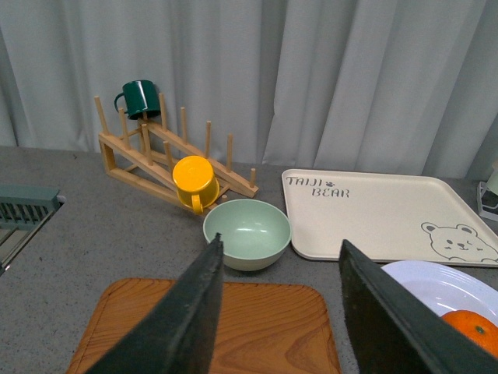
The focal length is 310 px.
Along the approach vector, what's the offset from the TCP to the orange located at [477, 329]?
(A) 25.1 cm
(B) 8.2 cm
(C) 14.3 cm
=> C
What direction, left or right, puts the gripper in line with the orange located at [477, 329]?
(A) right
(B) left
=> A
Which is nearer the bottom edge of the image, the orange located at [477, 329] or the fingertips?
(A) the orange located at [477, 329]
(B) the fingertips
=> A
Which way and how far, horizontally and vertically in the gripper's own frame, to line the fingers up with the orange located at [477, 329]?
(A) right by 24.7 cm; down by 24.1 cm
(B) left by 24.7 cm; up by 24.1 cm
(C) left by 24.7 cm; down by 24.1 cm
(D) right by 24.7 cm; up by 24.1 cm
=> A
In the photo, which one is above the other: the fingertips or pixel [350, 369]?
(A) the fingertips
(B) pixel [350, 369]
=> A
